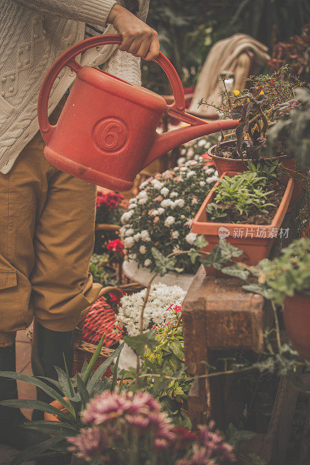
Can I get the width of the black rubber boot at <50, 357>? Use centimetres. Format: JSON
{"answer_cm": 14.9}
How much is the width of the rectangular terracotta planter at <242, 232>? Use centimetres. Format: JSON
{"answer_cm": 21.7}
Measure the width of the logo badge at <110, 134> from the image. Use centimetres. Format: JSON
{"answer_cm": 9.4}
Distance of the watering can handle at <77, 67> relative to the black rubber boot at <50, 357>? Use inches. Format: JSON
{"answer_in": 42.6}
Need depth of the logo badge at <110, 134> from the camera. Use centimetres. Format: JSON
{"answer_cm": 179.8}
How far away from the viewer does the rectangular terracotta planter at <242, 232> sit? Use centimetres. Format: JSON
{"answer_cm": 160.1}
